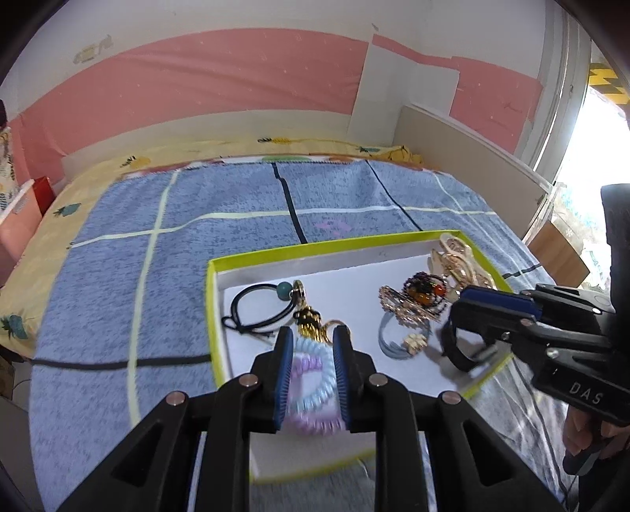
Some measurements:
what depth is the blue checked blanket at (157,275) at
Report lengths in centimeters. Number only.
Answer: 18.6
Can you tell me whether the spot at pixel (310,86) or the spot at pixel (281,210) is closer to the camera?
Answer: spot at pixel (281,210)
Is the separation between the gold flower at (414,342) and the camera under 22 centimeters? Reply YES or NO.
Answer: YES
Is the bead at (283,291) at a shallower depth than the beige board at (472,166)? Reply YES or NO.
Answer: YES
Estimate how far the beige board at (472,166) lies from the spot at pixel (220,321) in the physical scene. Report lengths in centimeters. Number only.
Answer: 109.7
